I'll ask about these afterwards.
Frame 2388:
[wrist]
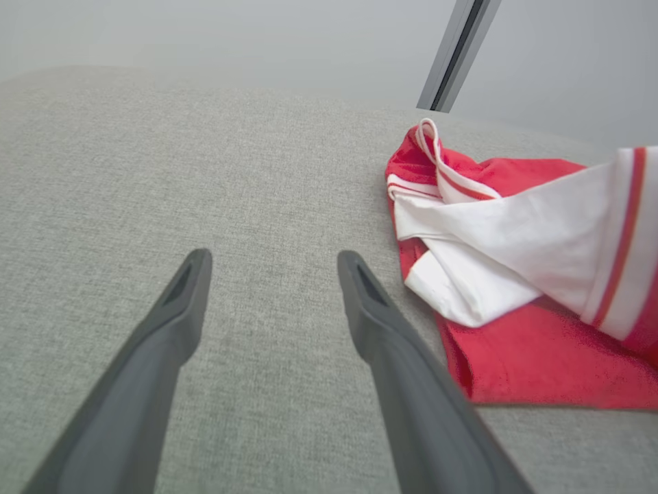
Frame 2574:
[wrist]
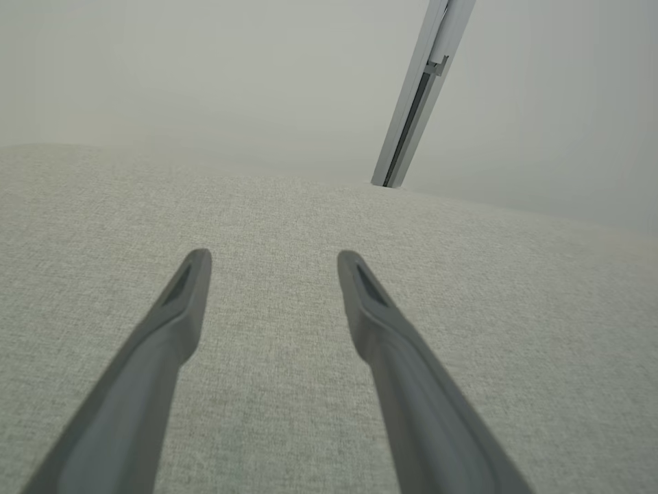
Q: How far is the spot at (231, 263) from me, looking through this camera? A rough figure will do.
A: Roughly 9 inches from the viewpoint.
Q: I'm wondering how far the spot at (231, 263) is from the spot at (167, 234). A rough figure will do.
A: Close to 2 inches.
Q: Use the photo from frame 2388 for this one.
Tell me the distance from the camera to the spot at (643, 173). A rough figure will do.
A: I'd say 5 inches.
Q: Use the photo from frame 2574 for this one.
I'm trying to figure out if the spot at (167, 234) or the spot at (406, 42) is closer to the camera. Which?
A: I'd say the spot at (167, 234).
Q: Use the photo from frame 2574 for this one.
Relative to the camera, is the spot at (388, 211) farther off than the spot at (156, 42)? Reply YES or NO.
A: NO
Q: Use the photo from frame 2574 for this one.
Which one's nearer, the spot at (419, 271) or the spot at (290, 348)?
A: Going with the spot at (290, 348).
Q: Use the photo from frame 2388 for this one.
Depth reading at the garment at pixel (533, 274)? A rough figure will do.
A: Maybe 6 inches.
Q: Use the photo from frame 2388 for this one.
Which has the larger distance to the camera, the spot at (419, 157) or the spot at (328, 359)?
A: That would be the spot at (419, 157).
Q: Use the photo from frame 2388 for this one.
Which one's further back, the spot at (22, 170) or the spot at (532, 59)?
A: That's the spot at (532, 59).
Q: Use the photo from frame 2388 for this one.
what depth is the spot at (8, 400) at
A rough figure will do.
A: Looks like 4 inches.
